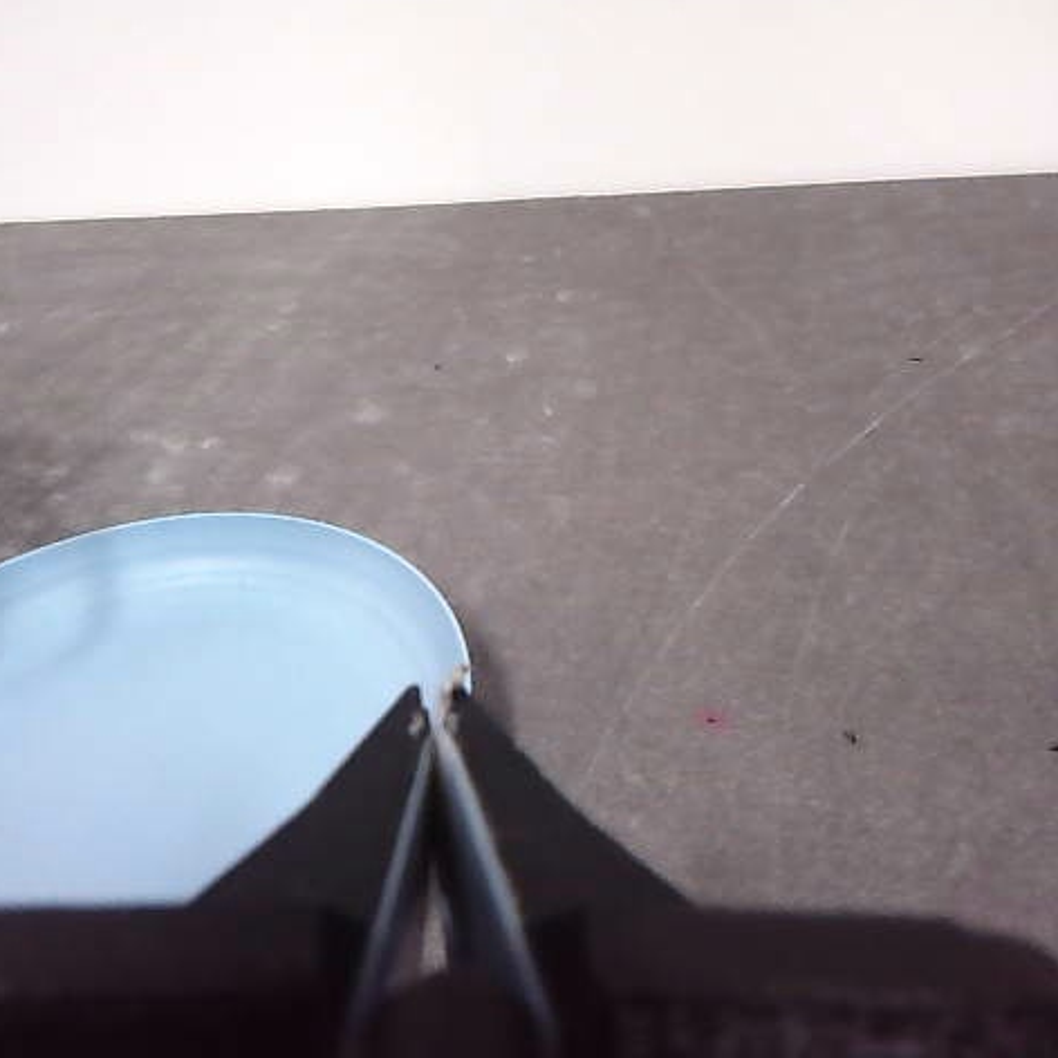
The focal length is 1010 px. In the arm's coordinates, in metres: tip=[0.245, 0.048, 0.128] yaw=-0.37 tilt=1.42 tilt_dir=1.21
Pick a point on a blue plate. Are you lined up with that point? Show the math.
Blue plate: pixel (81, 725)
Going straight down, the gripper lands: below the image
Offset right in the image ≈ -0.116 m
Offset up in the image ≈ 0.138 m
Image right, in the arm's axes = (cos(yaw), sin(yaw)) = (cos(-0.37), sin(-0.37)) = (0.932, -0.362)
Image up, in the arm's axes = (-sin(yaw), cos(yaw)) = (0.362, 0.932)
Move = offset right × image right + offset up × image up = -0.116 × (0.932, -0.362) + 0.138 × (0.362, 0.932) = (-0.058, 0.171) m
New position = tip + move = (0.245, 0.048) + (-0.058, 0.171) = (0.187, 0.219) m
Length of the move = √((-0.058)² + 0.171²) = 0.181 m
Lined up (within 0.02 m)? 0.181 ≥ 0.02, so no
